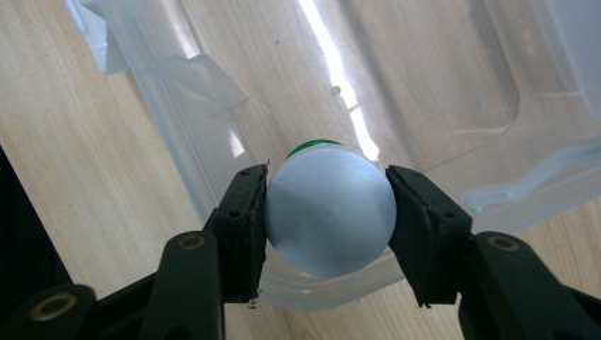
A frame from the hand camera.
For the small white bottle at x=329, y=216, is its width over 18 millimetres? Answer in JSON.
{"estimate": true}
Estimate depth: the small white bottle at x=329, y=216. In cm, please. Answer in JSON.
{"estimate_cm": 8.5}
